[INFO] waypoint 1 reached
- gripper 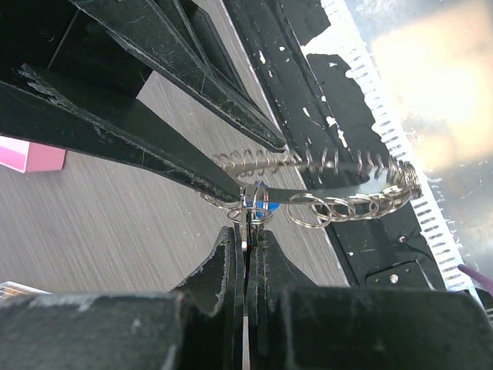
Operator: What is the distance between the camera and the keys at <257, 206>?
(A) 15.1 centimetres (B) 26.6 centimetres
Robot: A
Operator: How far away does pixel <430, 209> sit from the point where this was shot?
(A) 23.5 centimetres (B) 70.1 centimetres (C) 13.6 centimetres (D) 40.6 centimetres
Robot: D
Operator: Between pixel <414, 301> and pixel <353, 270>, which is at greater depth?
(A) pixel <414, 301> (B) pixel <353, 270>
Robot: B
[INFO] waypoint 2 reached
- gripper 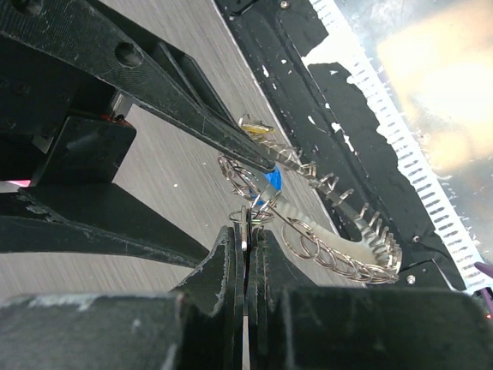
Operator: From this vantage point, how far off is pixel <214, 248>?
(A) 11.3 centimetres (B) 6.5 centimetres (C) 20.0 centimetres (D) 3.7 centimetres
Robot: A
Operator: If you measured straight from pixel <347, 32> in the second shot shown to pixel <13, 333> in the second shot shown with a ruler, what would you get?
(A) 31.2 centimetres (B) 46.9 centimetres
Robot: B
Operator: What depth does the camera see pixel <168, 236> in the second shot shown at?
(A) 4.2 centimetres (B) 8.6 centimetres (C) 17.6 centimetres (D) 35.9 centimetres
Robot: C
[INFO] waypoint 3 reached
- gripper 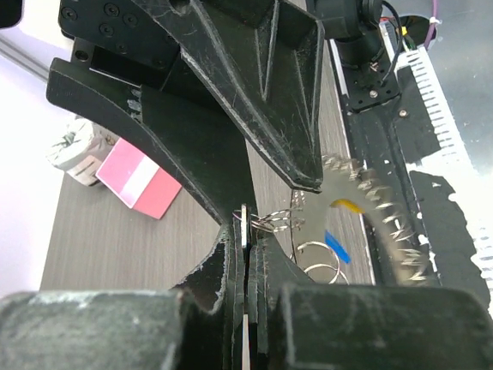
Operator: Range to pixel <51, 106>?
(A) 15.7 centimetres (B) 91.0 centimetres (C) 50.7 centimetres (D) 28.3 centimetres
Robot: B
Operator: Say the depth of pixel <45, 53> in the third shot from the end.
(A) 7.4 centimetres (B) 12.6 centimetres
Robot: B
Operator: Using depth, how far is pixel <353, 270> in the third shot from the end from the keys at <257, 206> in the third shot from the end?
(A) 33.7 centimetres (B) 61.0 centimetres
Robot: A
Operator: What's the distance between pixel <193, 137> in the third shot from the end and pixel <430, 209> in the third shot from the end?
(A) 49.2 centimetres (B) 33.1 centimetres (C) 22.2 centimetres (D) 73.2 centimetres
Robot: B
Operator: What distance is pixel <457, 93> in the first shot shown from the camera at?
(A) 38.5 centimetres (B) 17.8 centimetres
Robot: A
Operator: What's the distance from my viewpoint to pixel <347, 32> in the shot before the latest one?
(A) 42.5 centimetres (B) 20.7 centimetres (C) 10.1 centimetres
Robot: A
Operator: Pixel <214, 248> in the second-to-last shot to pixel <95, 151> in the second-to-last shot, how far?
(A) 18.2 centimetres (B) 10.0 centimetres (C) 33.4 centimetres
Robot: B
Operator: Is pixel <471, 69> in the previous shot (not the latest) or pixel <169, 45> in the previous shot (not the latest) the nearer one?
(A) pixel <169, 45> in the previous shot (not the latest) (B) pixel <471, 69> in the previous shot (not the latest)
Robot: A
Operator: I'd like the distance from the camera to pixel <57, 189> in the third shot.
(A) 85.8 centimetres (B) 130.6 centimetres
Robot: A
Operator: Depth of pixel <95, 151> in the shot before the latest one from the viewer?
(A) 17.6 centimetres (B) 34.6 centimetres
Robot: A
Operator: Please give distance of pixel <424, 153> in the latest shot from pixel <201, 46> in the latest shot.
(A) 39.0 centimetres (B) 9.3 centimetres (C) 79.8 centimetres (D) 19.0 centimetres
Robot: A
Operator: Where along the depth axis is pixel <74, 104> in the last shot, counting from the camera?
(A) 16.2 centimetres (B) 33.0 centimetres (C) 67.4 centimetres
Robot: A
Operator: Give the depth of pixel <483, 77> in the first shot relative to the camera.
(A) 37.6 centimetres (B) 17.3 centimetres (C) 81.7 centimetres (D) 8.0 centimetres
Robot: A
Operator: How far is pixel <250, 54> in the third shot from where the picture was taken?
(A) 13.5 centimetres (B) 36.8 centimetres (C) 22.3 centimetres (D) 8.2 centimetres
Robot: A
